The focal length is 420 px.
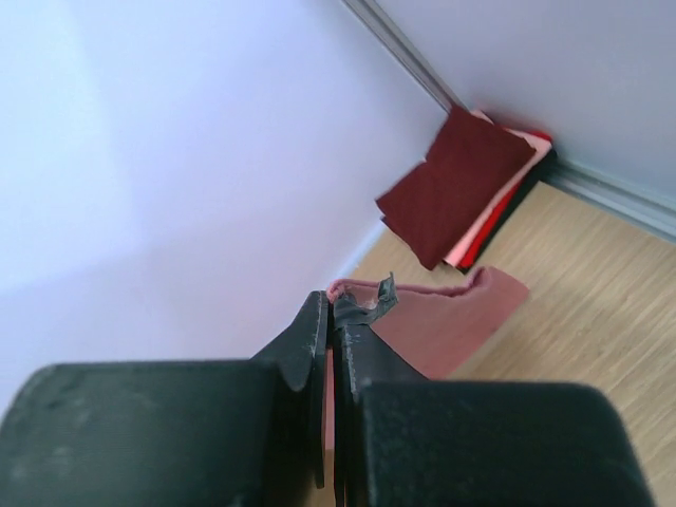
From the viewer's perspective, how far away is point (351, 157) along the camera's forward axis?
32.02 inches

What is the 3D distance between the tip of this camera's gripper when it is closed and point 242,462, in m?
0.12

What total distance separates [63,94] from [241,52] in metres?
0.27

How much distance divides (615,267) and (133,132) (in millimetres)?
718

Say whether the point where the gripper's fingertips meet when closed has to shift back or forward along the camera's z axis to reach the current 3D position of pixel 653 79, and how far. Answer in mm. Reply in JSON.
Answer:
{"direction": "forward", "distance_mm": 225}

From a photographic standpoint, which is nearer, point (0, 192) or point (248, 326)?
point (0, 192)

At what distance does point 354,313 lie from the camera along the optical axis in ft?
0.40

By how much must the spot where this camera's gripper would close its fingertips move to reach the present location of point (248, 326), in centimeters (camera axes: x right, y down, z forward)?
(-20.0, 14.7, 77.2)

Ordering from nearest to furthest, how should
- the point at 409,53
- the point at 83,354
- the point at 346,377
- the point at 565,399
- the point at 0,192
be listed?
the point at 565,399 → the point at 346,377 → the point at 0,192 → the point at 409,53 → the point at 83,354

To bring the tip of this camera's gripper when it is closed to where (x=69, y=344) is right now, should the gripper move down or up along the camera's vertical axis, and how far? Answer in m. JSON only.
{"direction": "down", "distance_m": 0.158}

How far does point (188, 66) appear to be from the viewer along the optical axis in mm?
633

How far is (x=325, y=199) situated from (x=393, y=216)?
0.526 feet

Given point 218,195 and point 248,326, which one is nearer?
point 218,195

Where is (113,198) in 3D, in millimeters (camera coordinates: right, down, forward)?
(-378, -92, 686)

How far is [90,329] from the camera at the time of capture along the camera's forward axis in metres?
0.78

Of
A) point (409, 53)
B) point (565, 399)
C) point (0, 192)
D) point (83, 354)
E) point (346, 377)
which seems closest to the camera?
point (565, 399)

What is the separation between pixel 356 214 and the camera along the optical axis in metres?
0.88

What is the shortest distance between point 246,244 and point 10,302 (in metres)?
0.41

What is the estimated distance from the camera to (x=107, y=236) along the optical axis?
712mm

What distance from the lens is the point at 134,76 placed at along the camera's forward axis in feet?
2.01

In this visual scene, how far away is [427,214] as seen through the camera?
685 mm

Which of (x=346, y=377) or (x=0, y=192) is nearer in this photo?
(x=346, y=377)

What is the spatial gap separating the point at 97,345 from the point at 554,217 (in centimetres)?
85.0

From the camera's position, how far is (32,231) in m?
0.67

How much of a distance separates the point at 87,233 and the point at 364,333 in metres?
0.74

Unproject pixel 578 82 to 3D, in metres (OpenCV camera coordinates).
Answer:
(0.267, -0.190, 0.458)

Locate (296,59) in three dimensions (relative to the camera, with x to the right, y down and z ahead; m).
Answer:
(-0.072, -0.323, 0.687)
